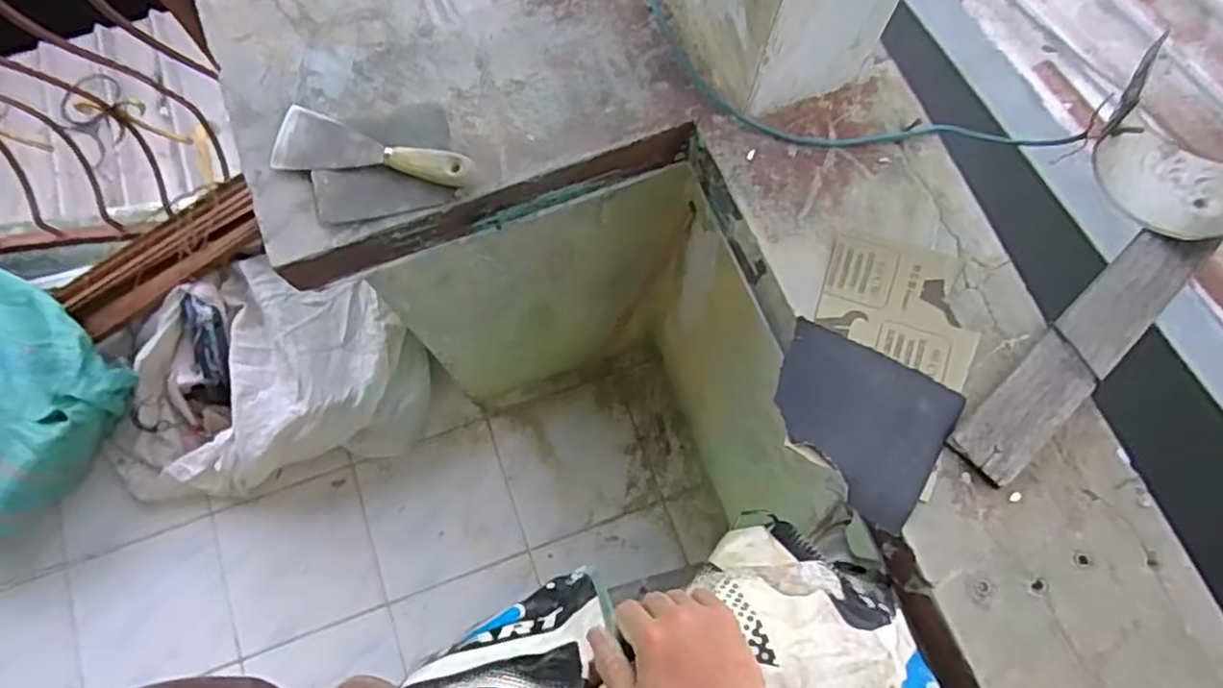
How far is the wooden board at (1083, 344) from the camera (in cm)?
64.9
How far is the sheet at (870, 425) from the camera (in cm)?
63.2
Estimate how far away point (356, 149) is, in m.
0.687
